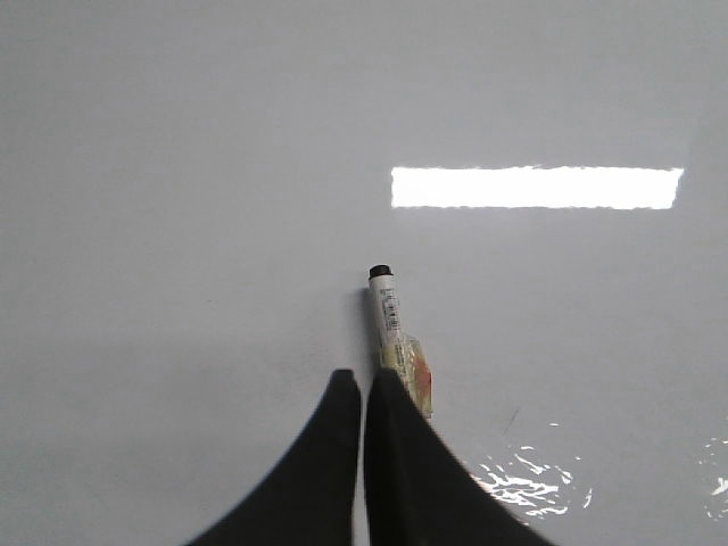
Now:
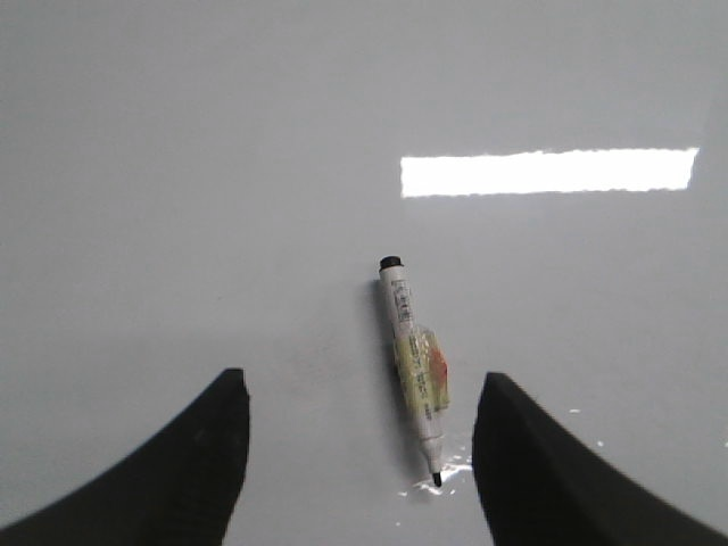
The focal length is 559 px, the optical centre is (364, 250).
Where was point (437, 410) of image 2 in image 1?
hidden
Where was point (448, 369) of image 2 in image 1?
[432, 378]
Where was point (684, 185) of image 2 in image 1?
[668, 205]
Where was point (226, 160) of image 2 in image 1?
[220, 164]
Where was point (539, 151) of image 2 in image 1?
[529, 166]
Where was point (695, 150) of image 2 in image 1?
[680, 171]
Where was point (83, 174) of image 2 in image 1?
[75, 173]
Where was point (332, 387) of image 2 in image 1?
[318, 393]
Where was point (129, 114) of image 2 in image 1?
[123, 114]
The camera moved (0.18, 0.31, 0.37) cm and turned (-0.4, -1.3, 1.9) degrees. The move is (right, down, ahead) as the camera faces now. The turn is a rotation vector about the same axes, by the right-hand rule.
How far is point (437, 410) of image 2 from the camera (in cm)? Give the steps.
In image 1: hidden, so can't triangulate
Depth by eye ≈ 31.7 cm
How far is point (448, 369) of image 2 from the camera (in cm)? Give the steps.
In image 1: (432, 378)
Lens distortion: small
Corrected for the turn = (432, 378) rotated by (0.4, 1.3, -1.9) degrees = (449, 372)
Shift in y = 372 - 369 = 3 px, too small to triangulate
Depth by eye ≈ 34.5 cm
